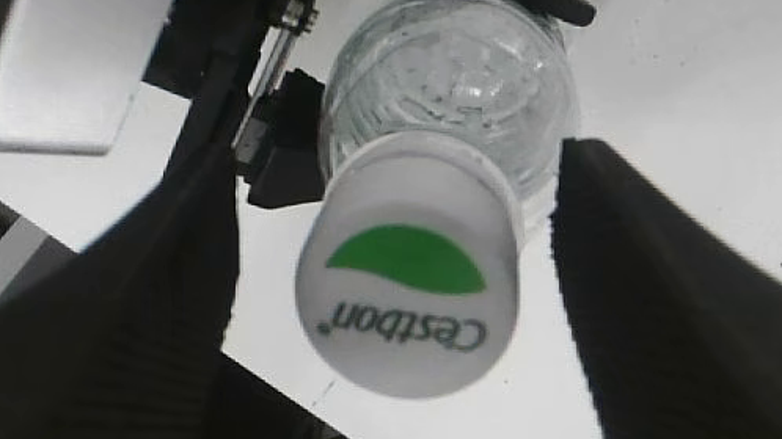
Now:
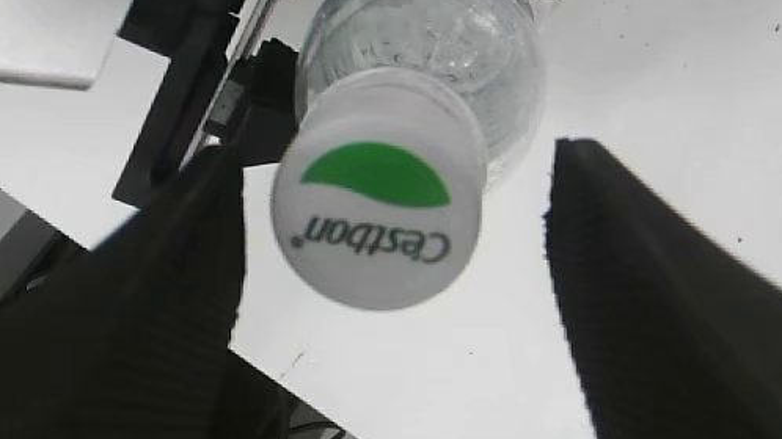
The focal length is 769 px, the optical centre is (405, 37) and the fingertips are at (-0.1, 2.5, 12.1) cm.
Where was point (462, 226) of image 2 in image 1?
[498, 312]
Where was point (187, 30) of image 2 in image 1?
[207, 74]
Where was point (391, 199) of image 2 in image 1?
[422, 285]
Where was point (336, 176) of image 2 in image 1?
[363, 261]
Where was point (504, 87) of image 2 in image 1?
[534, 114]
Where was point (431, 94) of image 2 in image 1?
[460, 162]
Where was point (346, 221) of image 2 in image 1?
[375, 308]
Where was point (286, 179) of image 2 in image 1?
[311, 263]
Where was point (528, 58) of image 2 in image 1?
[558, 87]
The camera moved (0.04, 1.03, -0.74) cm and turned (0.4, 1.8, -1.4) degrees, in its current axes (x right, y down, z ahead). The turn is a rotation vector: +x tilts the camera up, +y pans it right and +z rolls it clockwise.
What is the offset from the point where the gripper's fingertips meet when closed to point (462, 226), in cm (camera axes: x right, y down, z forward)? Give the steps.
Same point in image 1: (498, 312)
Lens distortion: small
Without the rotation = (498, 312) rotated by (-0.4, -1.8, 1.4) degrees = (467, 319)
Parallax in y = 319 − 226 = 93 px
Pixels from centre = 319 − 37 = 282 px
Depth = (focal length × move down − pixels from centre × move ahead) ÷ parallax = (769 × 1.03 − 282 × (-0.74)) ÷ 93 = (792.07 − (-208.68)) ÷ 93 = 1000.75 ÷ 93 = 10.8 cm
Right of the camera = (x − centre x) × depth ÷ focal length = (462 − 405) × 10.8 ÷ 769 = 0.8 cm
Down from the camera = (y − centre y) × depth ÷ focal length = (226 − 37) × 10.8 ÷ 769 = 2.7 cm
Offset = (right, down, depth) − fingertips = (0.8, 2.7, 10.8) − (-0.1, 2.5, 12.1) = (0.9, 0.2, -1.3) cm
Between the fingers? yes
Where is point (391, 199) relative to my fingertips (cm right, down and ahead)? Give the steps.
Same point in image 1: (422, 285)
Lens distortion: small
Without the rotation = (422, 285) rotated by (-0.4, -1.8, 1.4) degrees = (392, 291)
Parallax in y = 291 − 199 = 92 px
Pixels from centre = 291 − 37 = 254 px
Depth = (focal length × move down − pixels from centre × move ahead) ÷ parallax = (769 × 1.03 − 254 × (-0.74)) ÷ 92 = (792.07 − (-187.96)) ÷ 92 = 980.03 ÷ 92 = 10.7 cm
Right of the camera = (x − centre x) × depth ÷ focal length = (391 − 405) × 10.7 ÷ 769 = -0.2 cm
Down from the camera = (y − centre y) × depth ÷ focal length = (199 − 37) × 10.7 ÷ 769 = 2.3 cm
Offset = (right, down, depth) − fingertips = (-0.2, 2.3, 10.7) − (-0.1, 2.5, 12.1) = (-0.1, -0.2, -1.4) cm
Between the fingers? yes
